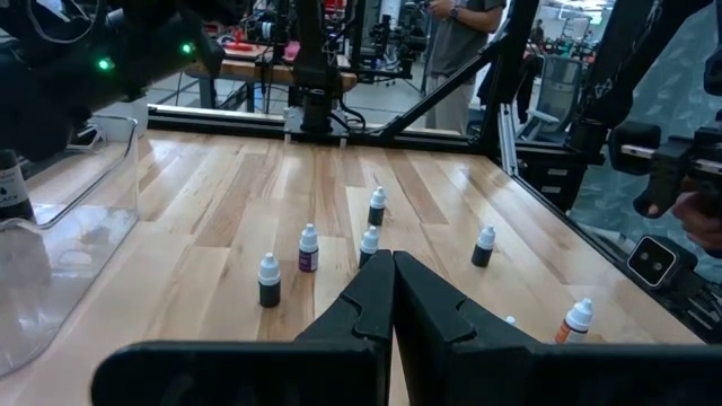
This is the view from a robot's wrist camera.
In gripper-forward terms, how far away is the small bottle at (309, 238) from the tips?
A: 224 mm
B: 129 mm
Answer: A
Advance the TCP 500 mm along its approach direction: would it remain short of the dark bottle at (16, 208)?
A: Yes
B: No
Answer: B
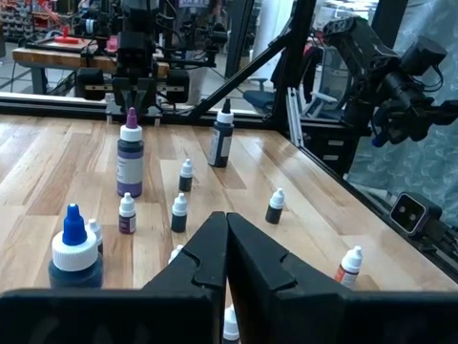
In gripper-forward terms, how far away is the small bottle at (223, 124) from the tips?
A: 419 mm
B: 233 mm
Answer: A
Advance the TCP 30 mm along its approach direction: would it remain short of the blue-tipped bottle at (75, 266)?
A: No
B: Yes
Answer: B
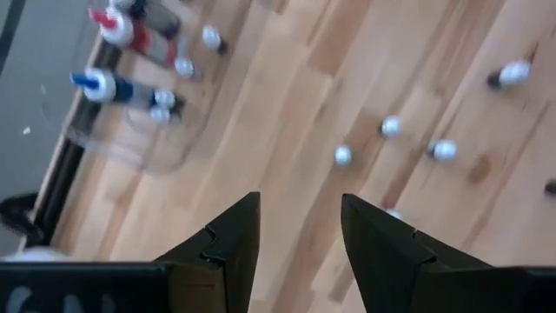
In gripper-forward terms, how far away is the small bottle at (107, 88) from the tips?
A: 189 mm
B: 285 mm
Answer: A
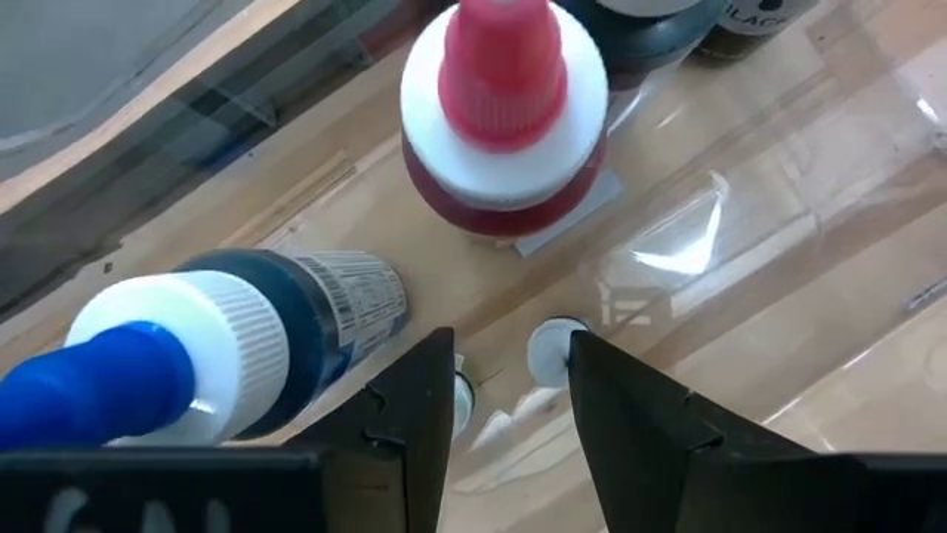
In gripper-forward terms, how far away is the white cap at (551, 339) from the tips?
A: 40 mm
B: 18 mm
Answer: A
